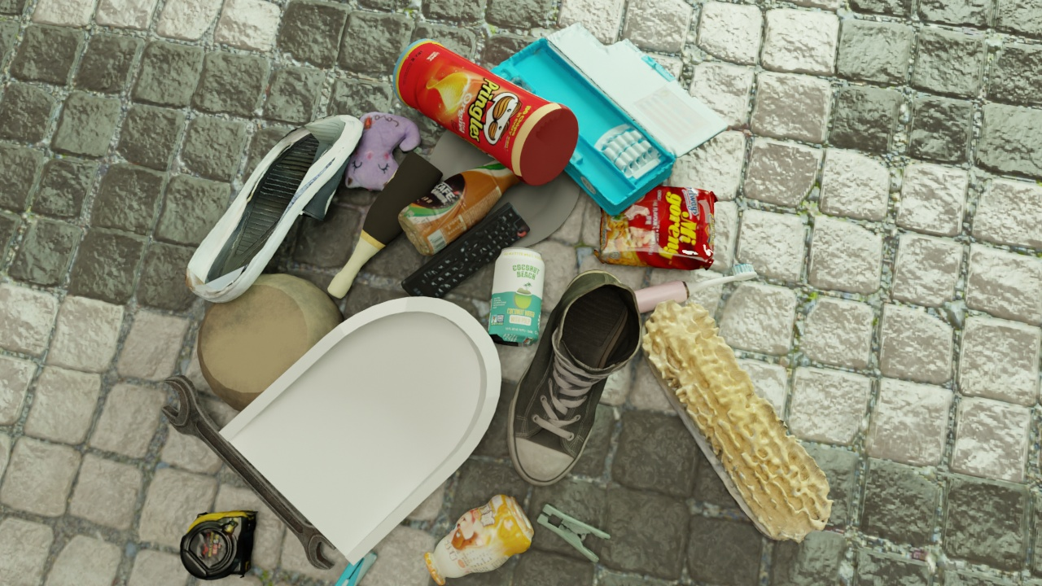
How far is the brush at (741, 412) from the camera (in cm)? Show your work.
Edges: (653, 310), (811, 531)
Physical size across the line of sight: about 27.9 cm
Size in pixels = sqrt((811 - 653)^2 + (531 - 310)^2) = 272 px
Focal length: about 750 px
Distance = focal length * physical size / size in pixels = 750 * 27.9 / 272 = 76.9 cm
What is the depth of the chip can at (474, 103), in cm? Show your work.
Edges: (394, 68), (571, 157)
Physical size across the line of sight: about 21.4 cm
Size in pixels = sqrt((571 - 394)^2 + (157 - 68)^2) = 198 px
Distance = focal length * physical size / size in pixels = 750 * 21.4 / 198 = 81.1 cm
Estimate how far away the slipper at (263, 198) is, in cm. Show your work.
Edges: (345, 115), (209, 302)
Physical size across the line of sight: about 25.8 cm
Size in pixels = sqrt((345 - 209)^2 + (302 - 115)^2) = 231 px
Distance = focal length * physical size / size in pixels = 750 * 25.8 / 231 = 83.8 cm
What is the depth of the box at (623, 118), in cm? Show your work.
Edges: (544, 37), (667, 178)
Physical size across the line of sight: about 21.2 cm
Size in pixels = sqrt((667 - 544)^2 + (178 - 37)^2) = 187 px
Distance = focal length * physical size / size in pixels = 750 * 21.2 / 187 = 85.0 cm
